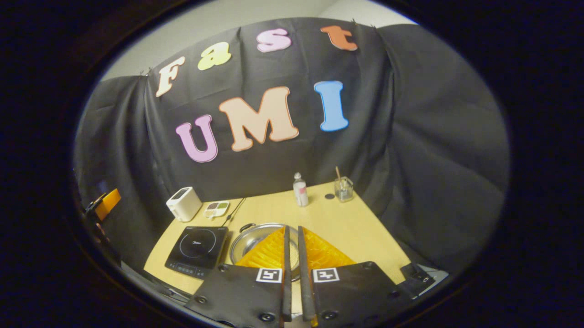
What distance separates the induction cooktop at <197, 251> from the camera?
0.388 m.
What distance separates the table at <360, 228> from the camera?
0.481 m.
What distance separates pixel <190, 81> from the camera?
0.540 m.
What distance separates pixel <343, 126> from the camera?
0.717 m.
